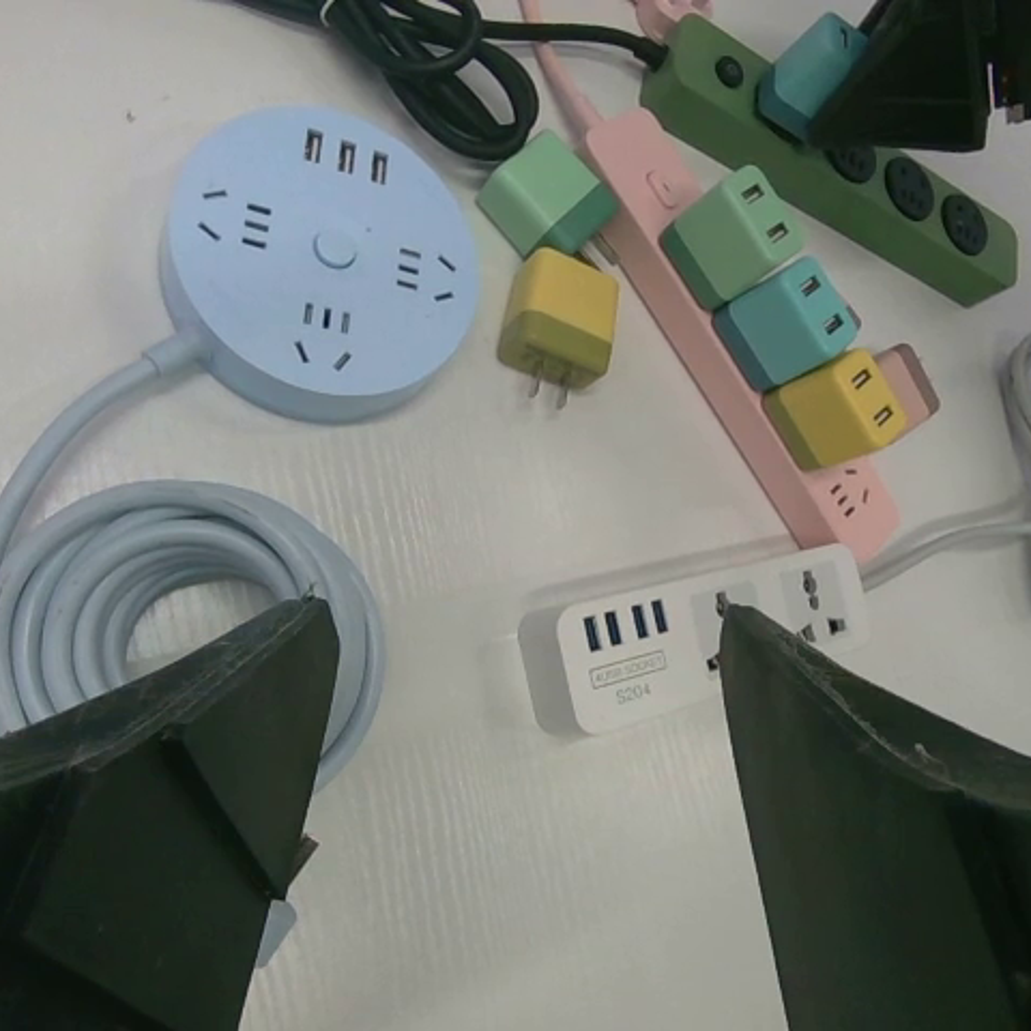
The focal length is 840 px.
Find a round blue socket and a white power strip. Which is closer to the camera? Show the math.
Round blue socket: at (316, 248), depth ≈ 28.5 cm
White power strip: at (632, 656), depth ≈ 31.5 cm
Compare the depths: 28.5 < 31.5
Answer: round blue socket
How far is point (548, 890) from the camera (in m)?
0.314
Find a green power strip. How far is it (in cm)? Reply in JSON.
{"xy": [870, 194], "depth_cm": 43.4}
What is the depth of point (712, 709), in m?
0.363
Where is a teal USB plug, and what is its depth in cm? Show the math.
Position in the image: (793, 323)
Edges: (736, 359), (838, 295)
Size in the image = sqrt((838 - 736)^2 + (359 - 295)^2) = 120 px
Physical size ≈ 4.8 cm
Depth = focal length * physical size / size in the image = 840 * 4.8 / 120 = 33.6 cm
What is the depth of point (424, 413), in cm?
32.5
